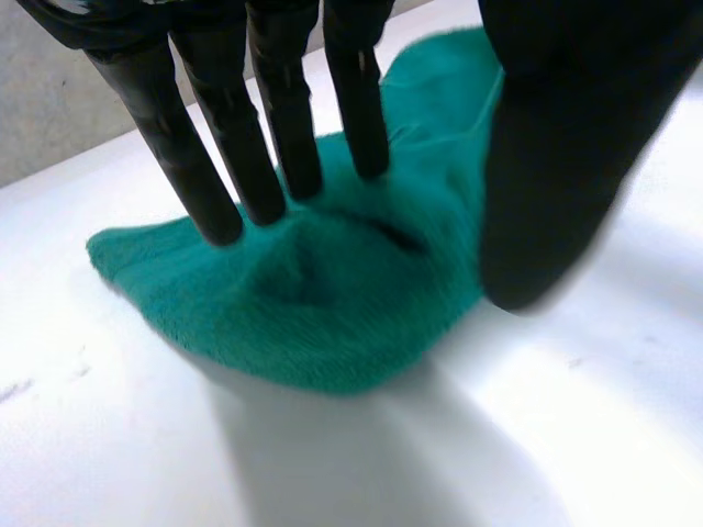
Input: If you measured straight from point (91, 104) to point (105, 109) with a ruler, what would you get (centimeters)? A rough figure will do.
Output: 2 cm or so.
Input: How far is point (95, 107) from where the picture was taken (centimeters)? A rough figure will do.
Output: That's 69 cm.
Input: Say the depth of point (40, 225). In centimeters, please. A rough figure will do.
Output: Depth: 50 cm.
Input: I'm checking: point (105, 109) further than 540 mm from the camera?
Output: Yes
